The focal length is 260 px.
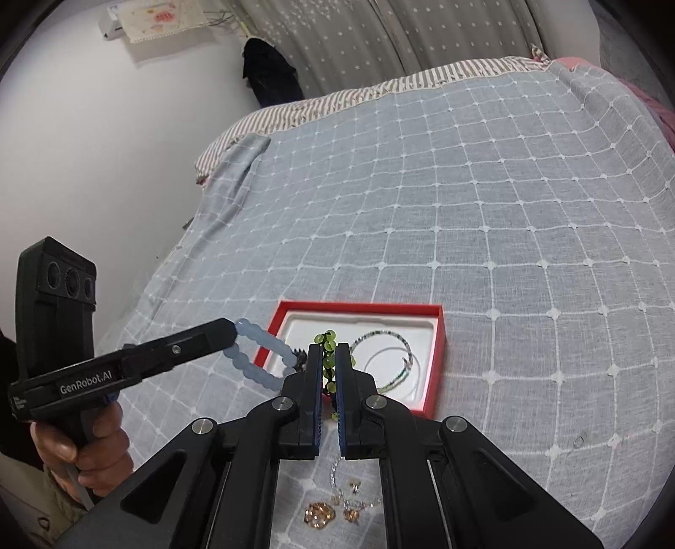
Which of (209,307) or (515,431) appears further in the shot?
(209,307)

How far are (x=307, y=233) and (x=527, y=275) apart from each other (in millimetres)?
384

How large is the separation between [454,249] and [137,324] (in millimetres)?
797

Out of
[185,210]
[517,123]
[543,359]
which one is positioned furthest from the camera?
[185,210]

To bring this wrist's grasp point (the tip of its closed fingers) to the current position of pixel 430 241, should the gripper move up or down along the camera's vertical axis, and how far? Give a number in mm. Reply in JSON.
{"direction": "up", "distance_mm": 99}

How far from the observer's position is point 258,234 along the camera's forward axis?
0.590 m

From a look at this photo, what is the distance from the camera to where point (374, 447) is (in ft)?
0.216

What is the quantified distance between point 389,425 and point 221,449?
0.166ft

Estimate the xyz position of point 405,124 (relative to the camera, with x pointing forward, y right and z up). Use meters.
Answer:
(0.569, 0.199, 0.424)

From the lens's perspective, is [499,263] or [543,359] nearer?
[543,359]

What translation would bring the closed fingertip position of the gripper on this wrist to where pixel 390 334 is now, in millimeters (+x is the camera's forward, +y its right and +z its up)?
(105, 55, -9)

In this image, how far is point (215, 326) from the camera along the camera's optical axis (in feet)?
0.459

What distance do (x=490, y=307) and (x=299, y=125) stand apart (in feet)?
2.870

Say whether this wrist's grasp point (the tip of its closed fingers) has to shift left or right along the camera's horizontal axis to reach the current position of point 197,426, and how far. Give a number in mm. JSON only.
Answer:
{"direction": "left", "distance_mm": 41}

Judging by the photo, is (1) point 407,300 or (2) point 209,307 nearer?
(1) point 407,300

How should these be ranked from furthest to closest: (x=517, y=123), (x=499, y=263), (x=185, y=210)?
(x=185, y=210) → (x=517, y=123) → (x=499, y=263)

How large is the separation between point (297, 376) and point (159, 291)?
2.368ft

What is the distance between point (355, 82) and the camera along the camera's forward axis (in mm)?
1826

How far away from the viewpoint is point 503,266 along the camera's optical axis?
0.263 m

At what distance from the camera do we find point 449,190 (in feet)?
1.325

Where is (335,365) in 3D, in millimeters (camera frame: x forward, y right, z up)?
(108, 2, -34)

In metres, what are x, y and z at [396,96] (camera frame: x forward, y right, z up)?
(0.603, 0.196, 0.563)

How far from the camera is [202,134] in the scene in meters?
1.693

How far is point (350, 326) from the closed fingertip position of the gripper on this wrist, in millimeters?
132

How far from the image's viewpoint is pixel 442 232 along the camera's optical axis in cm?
34.4

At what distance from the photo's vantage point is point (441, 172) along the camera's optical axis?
446 millimetres

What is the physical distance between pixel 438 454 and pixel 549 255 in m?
0.310
